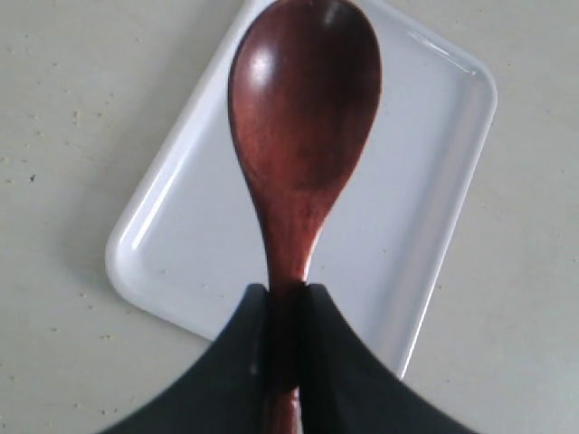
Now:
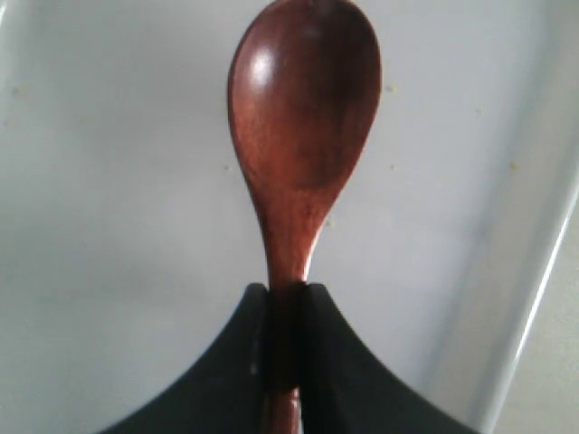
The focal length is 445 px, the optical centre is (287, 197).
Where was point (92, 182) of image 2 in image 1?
hidden
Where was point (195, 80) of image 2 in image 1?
hidden
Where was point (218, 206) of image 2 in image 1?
hidden
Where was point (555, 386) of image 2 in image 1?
[475, 267]
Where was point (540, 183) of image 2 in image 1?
[461, 162]
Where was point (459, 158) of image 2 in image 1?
[421, 147]
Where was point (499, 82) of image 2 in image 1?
[440, 115]
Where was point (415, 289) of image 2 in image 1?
[401, 206]
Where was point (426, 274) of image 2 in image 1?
[406, 199]
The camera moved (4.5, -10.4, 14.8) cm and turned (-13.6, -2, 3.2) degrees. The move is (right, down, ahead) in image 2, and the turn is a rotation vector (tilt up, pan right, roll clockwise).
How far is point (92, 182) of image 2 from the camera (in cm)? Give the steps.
Same point in image 1: hidden, so can't triangulate
Depth ≈ 13.2 cm
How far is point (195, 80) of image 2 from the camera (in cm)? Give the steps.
Same point in image 1: hidden, so can't triangulate
Depth ≈ 13.7 cm
